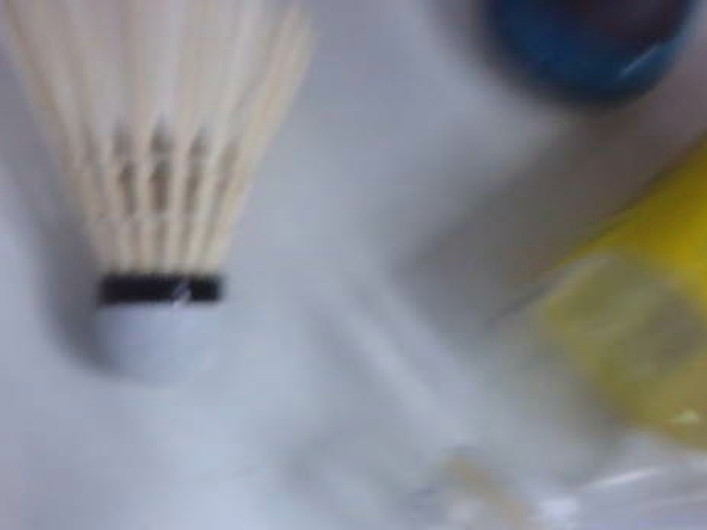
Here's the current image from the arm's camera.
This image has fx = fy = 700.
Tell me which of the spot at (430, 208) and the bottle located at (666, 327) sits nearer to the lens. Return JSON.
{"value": "bottle located at (666, 327)"}
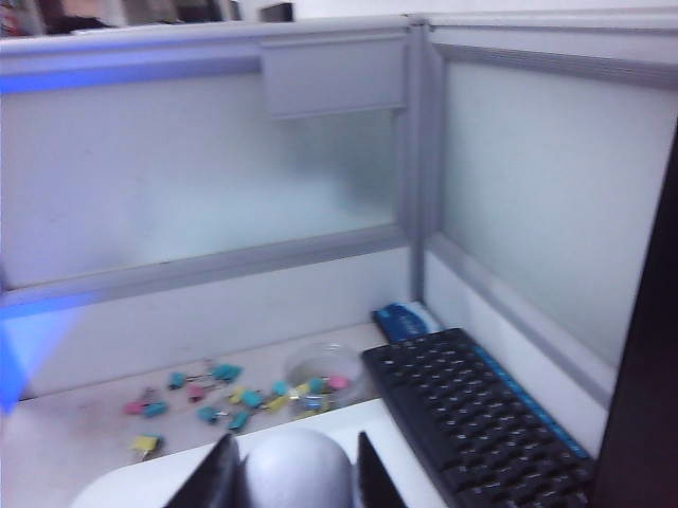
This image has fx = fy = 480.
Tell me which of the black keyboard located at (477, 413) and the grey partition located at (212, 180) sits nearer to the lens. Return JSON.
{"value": "black keyboard"}
